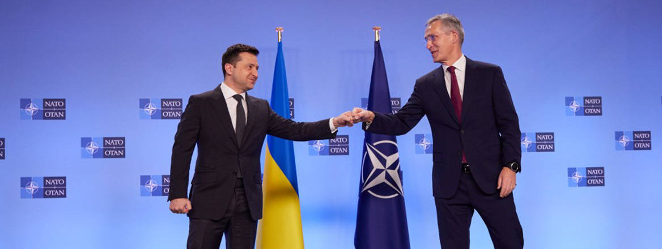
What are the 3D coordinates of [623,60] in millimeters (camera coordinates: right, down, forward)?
(2756, -606, 4840)

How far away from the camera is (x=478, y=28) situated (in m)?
4.71

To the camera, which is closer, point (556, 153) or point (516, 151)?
point (516, 151)

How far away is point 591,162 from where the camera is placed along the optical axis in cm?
473

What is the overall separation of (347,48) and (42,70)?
2615 mm

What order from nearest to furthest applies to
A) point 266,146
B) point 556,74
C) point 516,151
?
1. point 516,151
2. point 266,146
3. point 556,74

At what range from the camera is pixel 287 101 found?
160 inches

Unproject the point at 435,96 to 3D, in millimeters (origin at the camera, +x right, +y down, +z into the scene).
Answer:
(589, -158, 2896)

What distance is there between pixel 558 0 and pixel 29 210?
503cm

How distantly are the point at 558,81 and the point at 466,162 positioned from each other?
2.50 metres

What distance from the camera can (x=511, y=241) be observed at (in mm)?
2654

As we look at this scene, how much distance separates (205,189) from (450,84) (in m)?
1.48

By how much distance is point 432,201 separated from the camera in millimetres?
4605

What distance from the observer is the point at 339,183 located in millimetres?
4500

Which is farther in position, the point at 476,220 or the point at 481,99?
the point at 476,220

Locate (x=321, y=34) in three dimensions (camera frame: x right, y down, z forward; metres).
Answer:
(-0.09, -0.80, 4.57)

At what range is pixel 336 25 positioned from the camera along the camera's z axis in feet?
15.1

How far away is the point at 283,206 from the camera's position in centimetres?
389

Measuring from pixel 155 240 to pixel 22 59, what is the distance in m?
1.90

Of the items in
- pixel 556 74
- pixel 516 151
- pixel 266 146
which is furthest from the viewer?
pixel 556 74

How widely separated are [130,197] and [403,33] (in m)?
2.78

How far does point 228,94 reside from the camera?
297 cm

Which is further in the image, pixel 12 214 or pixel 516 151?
pixel 12 214
